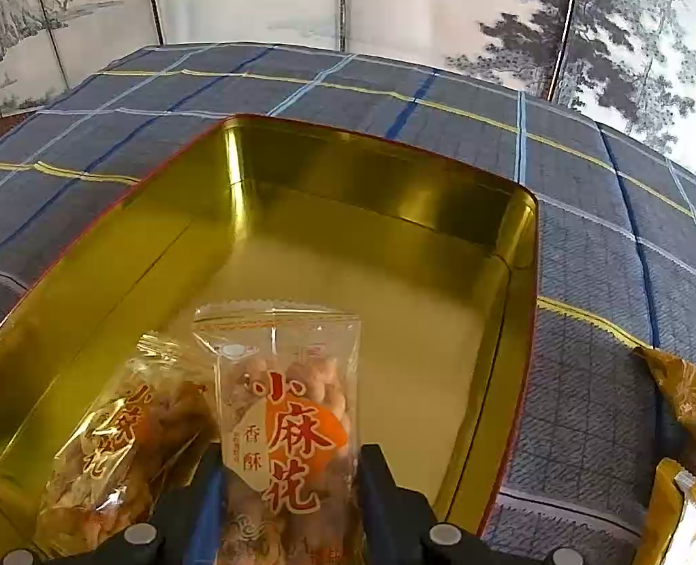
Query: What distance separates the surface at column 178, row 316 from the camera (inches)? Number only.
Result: 7.4
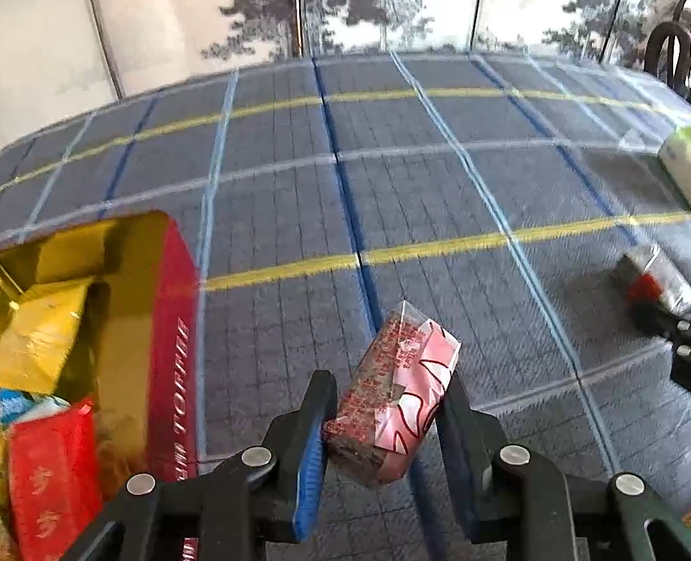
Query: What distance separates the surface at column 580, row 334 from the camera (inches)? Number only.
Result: 8.0
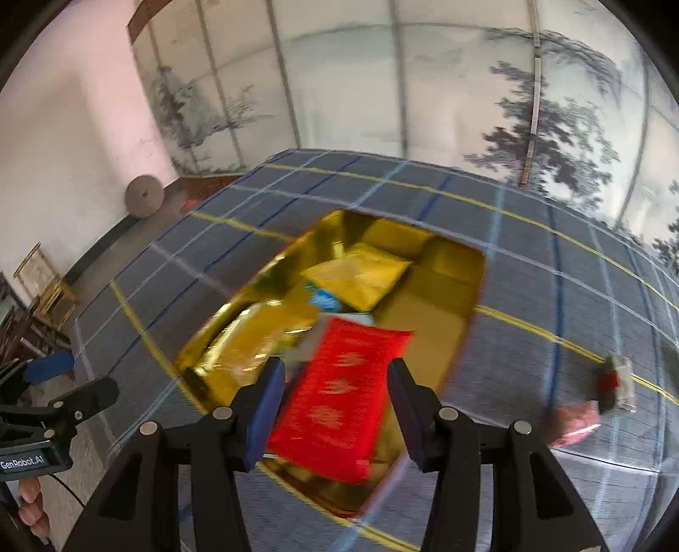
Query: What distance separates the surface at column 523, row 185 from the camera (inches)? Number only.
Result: 27.4
